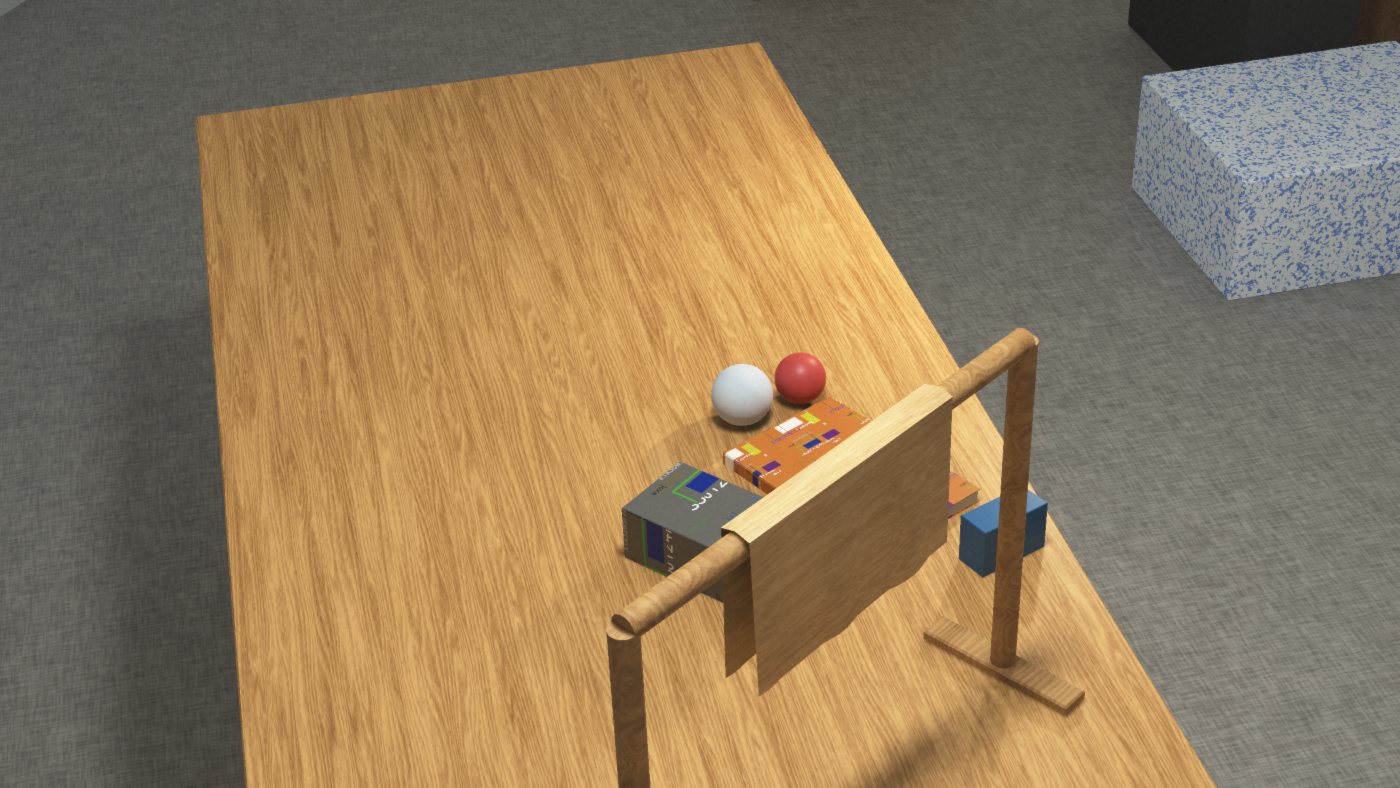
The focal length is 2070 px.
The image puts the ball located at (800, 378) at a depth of 2.24 m.
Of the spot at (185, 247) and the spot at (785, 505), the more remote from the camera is the spot at (185, 247).
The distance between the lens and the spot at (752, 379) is 2.21 m.
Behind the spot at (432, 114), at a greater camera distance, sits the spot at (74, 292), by 1.04 m.
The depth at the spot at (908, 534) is 1.64 m.
